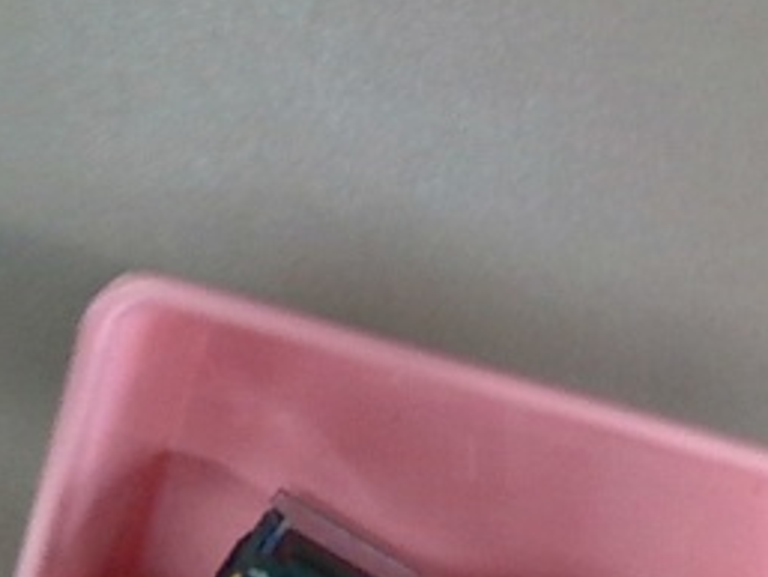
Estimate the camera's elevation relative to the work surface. about 22.7 cm
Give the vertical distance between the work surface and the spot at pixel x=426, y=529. about 0.0 cm
